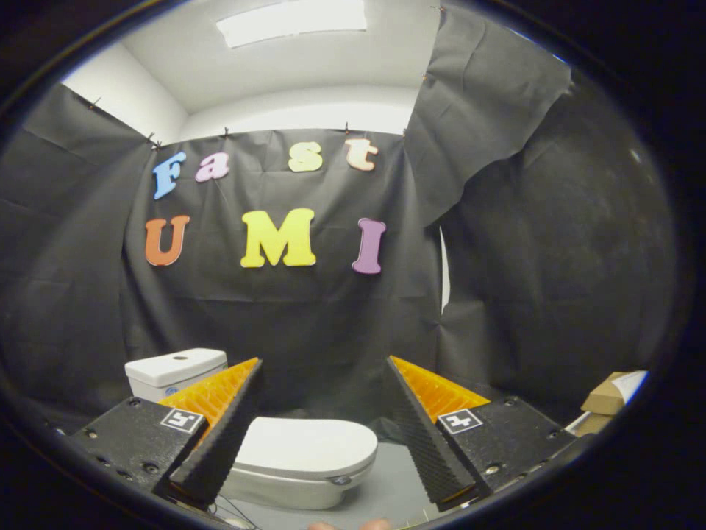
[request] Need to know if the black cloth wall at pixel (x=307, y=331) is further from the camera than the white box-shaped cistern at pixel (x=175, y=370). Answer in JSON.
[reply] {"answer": true}
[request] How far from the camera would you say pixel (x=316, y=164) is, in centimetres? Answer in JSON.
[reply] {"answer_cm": 122}
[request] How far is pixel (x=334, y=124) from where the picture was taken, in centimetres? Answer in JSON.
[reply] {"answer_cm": 137}
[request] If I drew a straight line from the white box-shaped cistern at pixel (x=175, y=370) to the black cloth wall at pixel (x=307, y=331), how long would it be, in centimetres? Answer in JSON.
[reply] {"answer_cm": 77}
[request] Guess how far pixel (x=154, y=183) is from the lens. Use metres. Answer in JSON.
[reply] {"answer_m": 1.05}
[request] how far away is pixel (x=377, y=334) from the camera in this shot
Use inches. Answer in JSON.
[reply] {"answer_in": 45}
